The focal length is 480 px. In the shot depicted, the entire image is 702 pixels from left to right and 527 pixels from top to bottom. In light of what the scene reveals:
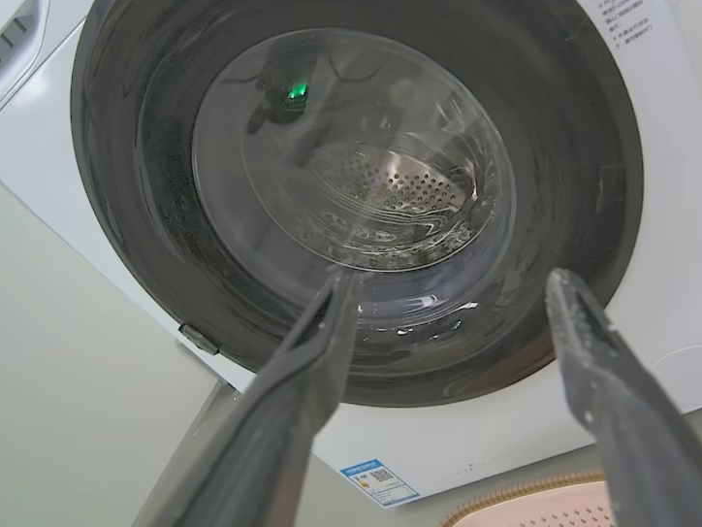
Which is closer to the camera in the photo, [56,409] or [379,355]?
[379,355]

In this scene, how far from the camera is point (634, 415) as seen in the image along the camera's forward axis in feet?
0.219

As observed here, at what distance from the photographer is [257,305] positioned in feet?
1.790

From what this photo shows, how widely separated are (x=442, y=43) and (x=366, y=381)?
0.367 meters

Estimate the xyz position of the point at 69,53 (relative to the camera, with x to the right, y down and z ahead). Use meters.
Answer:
(-0.244, -0.184, 0.460)

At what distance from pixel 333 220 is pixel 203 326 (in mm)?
182

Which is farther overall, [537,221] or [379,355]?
[379,355]

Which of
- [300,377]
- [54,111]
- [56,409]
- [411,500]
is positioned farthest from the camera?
[56,409]

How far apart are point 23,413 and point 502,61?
129.9 cm

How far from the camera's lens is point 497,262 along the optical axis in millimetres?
450

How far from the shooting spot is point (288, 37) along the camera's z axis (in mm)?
386

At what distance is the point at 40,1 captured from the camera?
447mm

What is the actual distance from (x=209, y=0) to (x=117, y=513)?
4.192 feet

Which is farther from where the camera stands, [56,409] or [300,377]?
[56,409]

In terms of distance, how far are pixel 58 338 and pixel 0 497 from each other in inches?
14.20

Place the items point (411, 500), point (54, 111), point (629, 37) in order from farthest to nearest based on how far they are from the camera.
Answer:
point (411, 500), point (54, 111), point (629, 37)

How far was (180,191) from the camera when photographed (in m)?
0.489

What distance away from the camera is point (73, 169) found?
0.511m

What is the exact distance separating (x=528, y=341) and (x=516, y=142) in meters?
0.204

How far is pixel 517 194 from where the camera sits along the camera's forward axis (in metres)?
0.400

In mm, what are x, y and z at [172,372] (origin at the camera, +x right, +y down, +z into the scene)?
(-508, 313, 1495)

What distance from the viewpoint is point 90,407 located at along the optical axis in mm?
1304

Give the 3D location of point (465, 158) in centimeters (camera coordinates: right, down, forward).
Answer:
(10.8, -10.1, 44.4)
